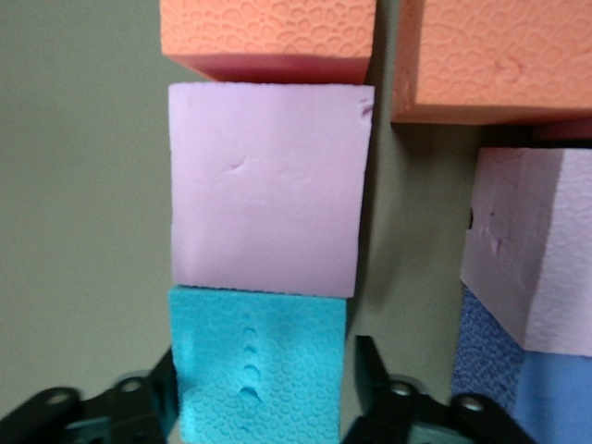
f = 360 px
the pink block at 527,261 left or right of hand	right
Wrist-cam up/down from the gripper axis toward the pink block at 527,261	up
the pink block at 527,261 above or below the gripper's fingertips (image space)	above
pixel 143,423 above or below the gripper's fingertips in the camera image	below
